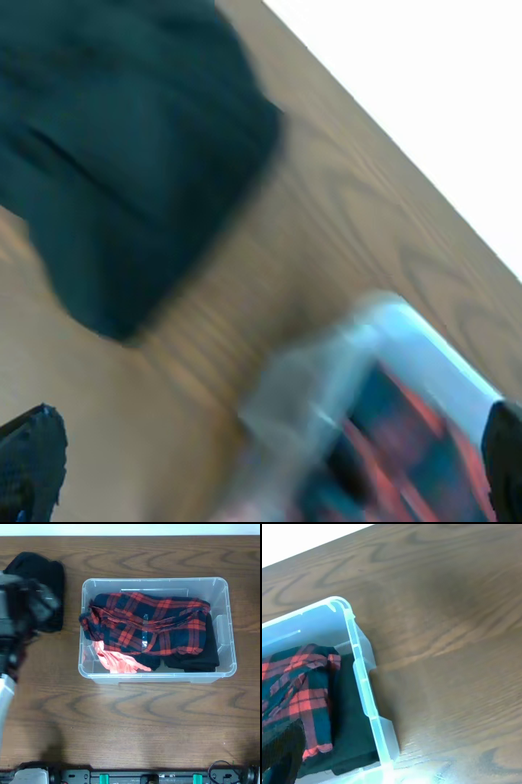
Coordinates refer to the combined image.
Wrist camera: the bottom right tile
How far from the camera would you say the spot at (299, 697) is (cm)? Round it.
about 38 cm
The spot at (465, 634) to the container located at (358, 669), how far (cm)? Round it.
about 22 cm
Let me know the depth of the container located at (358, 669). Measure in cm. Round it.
about 32 cm
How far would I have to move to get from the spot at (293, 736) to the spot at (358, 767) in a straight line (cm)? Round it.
about 33 cm
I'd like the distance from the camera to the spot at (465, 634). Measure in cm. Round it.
about 43 cm
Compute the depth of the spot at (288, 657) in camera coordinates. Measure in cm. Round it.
about 43 cm
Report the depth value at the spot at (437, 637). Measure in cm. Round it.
about 44 cm
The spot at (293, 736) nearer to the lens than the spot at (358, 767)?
yes
